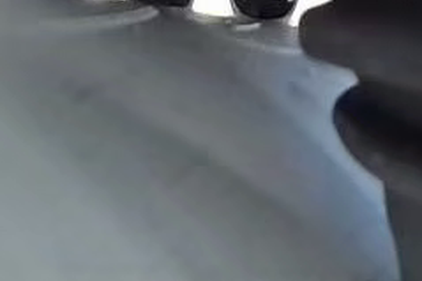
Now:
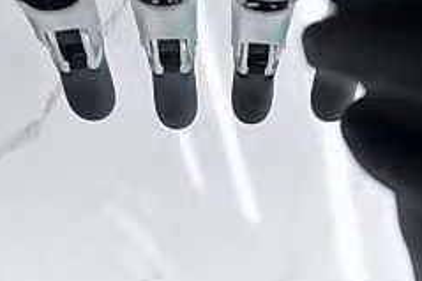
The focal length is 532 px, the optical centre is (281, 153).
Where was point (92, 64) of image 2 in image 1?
moved
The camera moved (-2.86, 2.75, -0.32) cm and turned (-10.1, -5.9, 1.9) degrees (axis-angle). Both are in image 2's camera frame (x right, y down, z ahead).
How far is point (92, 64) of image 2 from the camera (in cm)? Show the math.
Match in image 1: it moved, so can't triangulate
Estimated depth ≈ 16.6 cm
